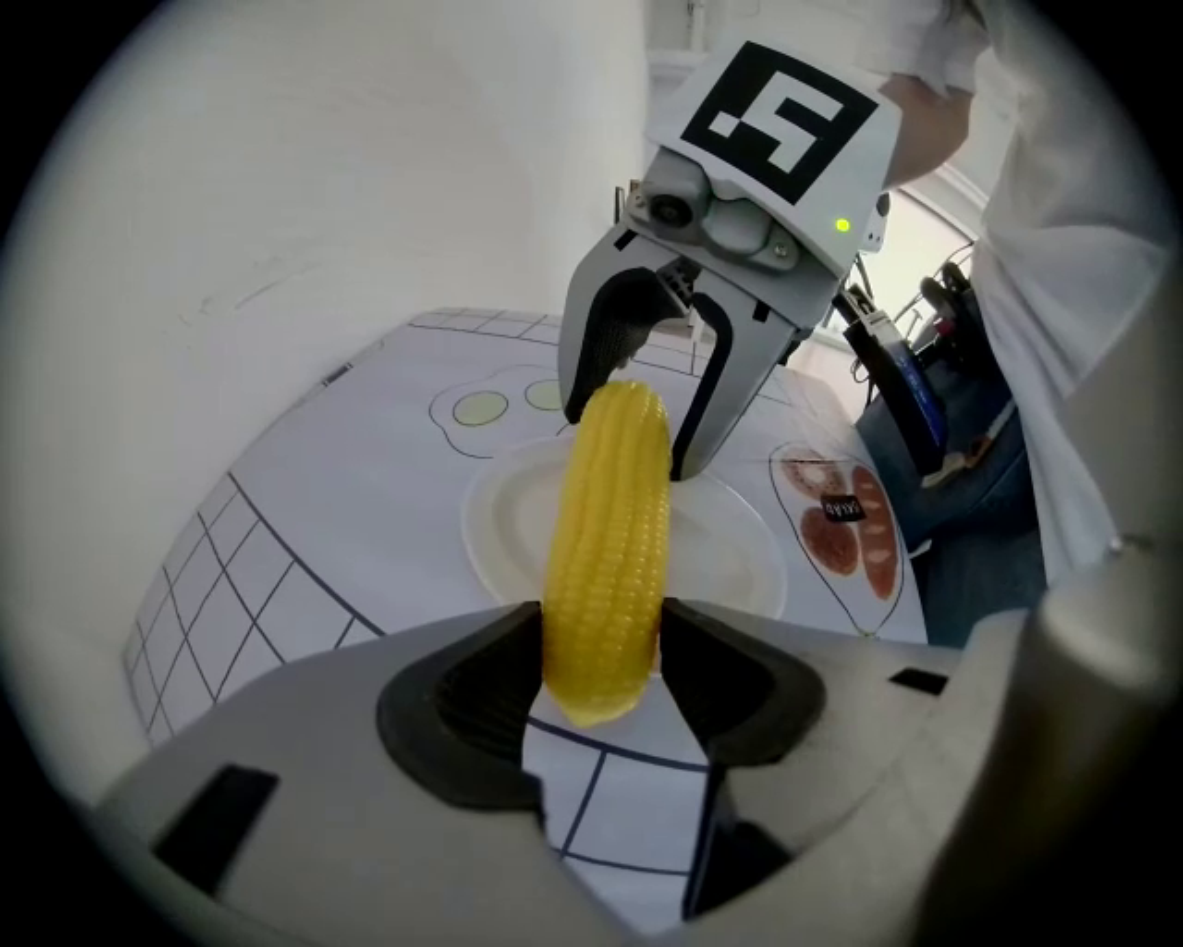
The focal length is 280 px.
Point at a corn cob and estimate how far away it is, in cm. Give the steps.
Location: (614, 528)
Edge pixels: (549, 547), (668, 562)
Apparent size = sqrt((668 - 549)**2 + (562 - 547)**2) = 120 px
Real size ~ 4.5 cm
Distance = focal length * real size / apparent size = 280 * 4.5 / 120 = 10.5 cm
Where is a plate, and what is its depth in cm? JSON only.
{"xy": [732, 555], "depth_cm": 14.2}
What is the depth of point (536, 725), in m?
0.091
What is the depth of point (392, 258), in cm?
27.4
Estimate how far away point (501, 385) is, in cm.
23.9
